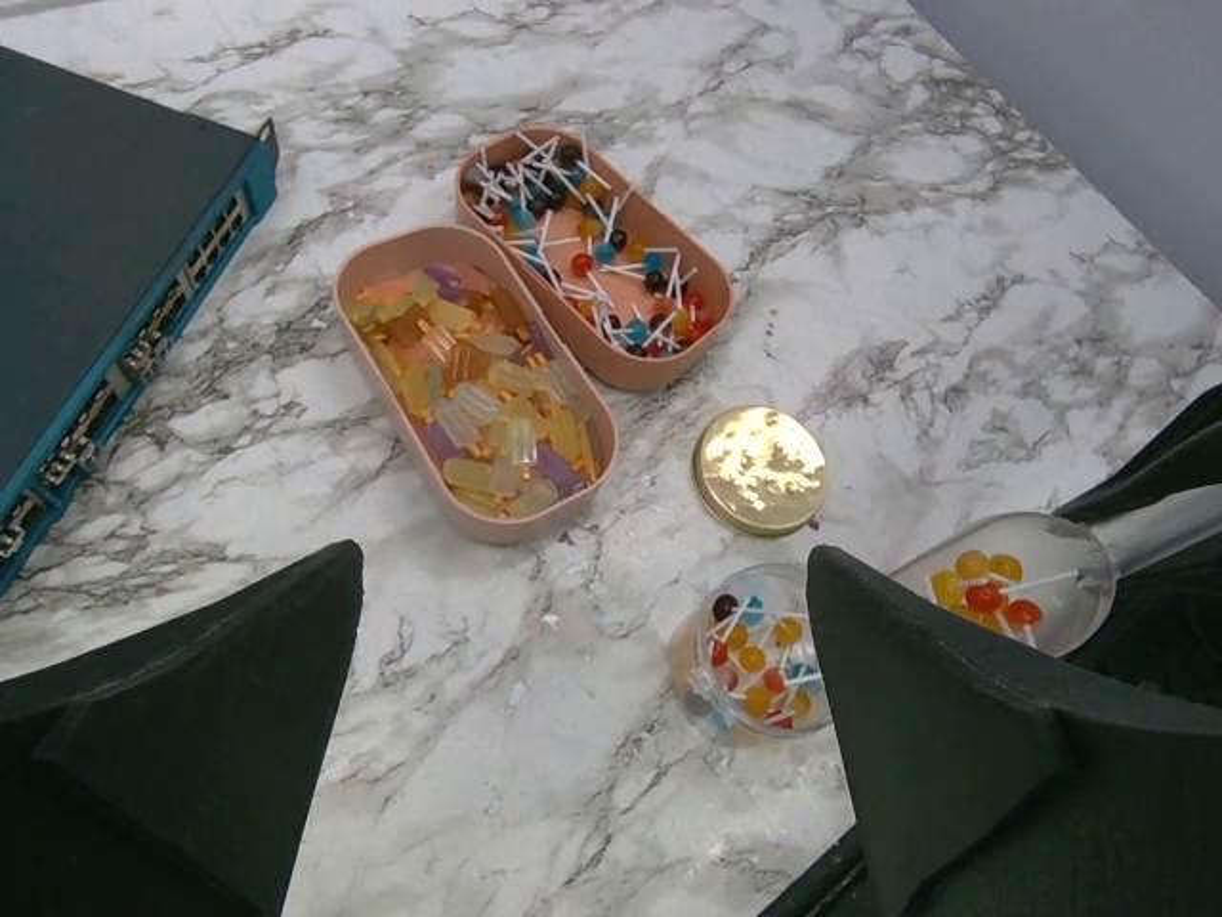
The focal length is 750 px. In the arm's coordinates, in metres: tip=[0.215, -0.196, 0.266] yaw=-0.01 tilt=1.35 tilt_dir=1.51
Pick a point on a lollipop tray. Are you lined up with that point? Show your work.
Lollipop tray: pixel (659, 379)
Where the gripper would land if lowered vertically: (499, 734)
Offset right in the image ≈ 0.081 m
Offset up in the image ≈ 0.203 m
Image right, in the arm's axes = (cos(yaw), sin(yaw)) = (cos(-0.01), sin(-0.01)) = (1.000, -0.010)
Image up, in the arm's axes = (-sin(yaw), cos(yaw)) = (0.010, 1.000)
Move = offset right × image right + offset up × image up = 0.081 × (1.000, -0.010) + 0.203 × (0.010, 1.000) = (0.083, 0.202) m
New position = tip + move = (0.215, -0.196) + (0.083, 0.202) = (0.298, 0.006) m
Distance to move = √(0.083² + 0.202²) = 0.218 m
Lined up (within 0.02 m)? 0.218 ≥ 0.02, so no
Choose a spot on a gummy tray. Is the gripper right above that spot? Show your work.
Gummy tray: pixel (501, 533)
Where the gripper would land if lowered vertically: (499, 734)
Offset right in the image ≈ -0.008 m
Offset up in the image ≈ 0.096 m
Image right, in the arm's axes = (cos(yaw), sin(yaw)) = (cos(-0.01), sin(-0.01)) = (1.000, -0.010)
Image up, in the arm's axes = (-sin(yaw), cos(yaw)) = (0.010, 1.000)
Move = offset right × image right + offset up × image up = -0.008 × (1.000, -0.010) + 0.096 × (0.010, 1.000) = (-0.007, 0.096) m
New position = tip + move = (0.215, -0.196) + (-0.007, 0.096) = (0.208, -0.100) m
Distance to move = √((-0.007)² + 0.096²) = 0.096 m
Lined up (within 0.02 m)? 0.096 ≥ 0.02, so no
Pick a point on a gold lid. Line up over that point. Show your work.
Gold lid: pixel (760, 470)
Where the gripper would land if lowered vertically: (499, 734)
Offset right in the image ≈ 0.145 m
Offset up in the image ≈ 0.153 m
Image right, in the arm's axes = (cos(yaw), sin(yaw)) = (cos(-0.01), sin(-0.01)) = (1.000, -0.010)
Image up, in the arm's axes = (-sin(yaw), cos(yaw)) = (0.010, 1.000)
Move = offset right × image right + offset up × image up = 0.145 × (1.000, -0.010) + 0.153 × (0.010, 1.000) = (0.147, 0.152) m
New position = tip + move = (0.215, -0.196) + (0.147, 0.152) = (0.362, -0.044) m
Distance to move = √(0.147² + 0.152²) = 0.211 m
Lined up to begin with (within 0.02 m)? 0.211 ≥ 0.02, so no
